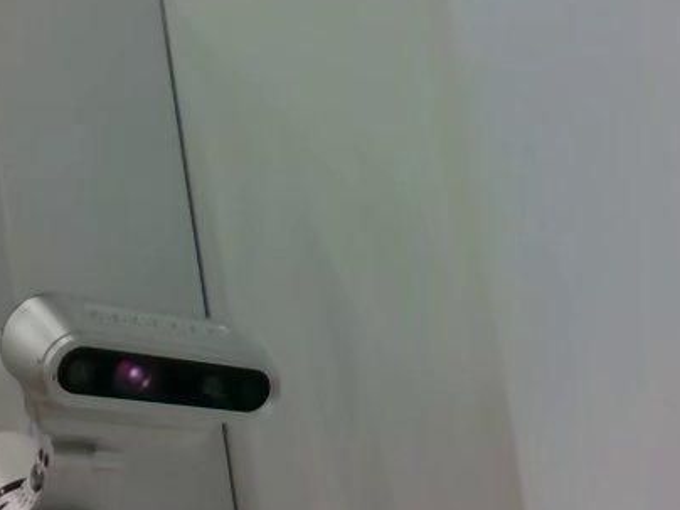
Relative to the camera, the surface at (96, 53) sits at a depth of 205 centimetres.
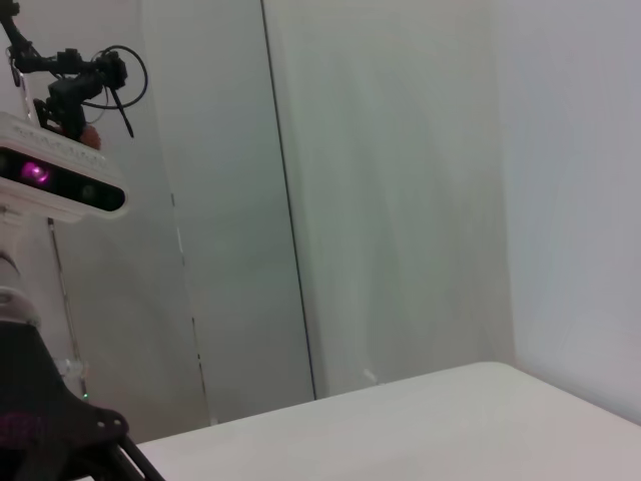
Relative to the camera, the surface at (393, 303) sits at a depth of 140 centimetres.
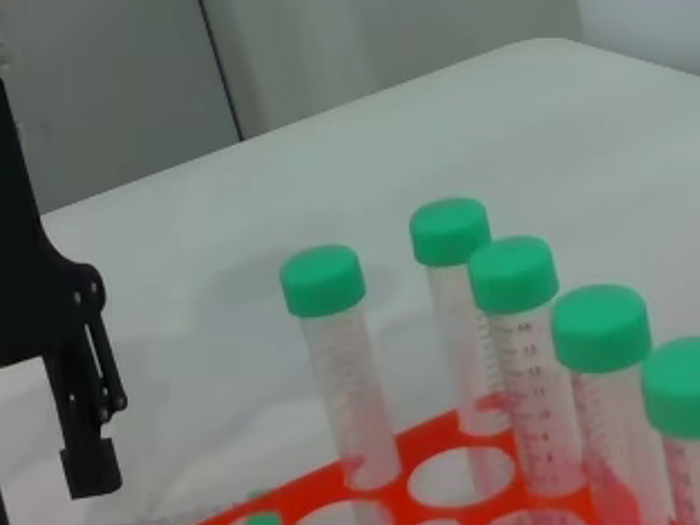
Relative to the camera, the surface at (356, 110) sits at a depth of 87 centimetres.
